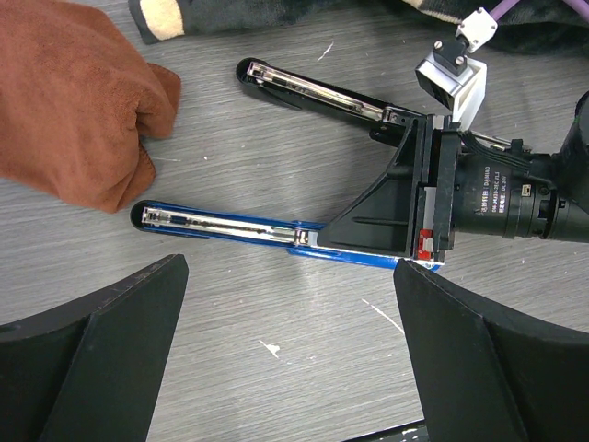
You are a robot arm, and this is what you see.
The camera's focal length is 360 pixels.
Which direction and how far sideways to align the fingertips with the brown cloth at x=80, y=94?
Something like 14.4 centimeters to the left.
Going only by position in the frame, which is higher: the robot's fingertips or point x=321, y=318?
The robot's fingertips are higher in the frame.
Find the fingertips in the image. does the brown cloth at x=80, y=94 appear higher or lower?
In the image, the brown cloth at x=80, y=94 appears higher than the fingertips.
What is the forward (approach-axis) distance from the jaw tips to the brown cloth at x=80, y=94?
It's 13.9 centimeters.
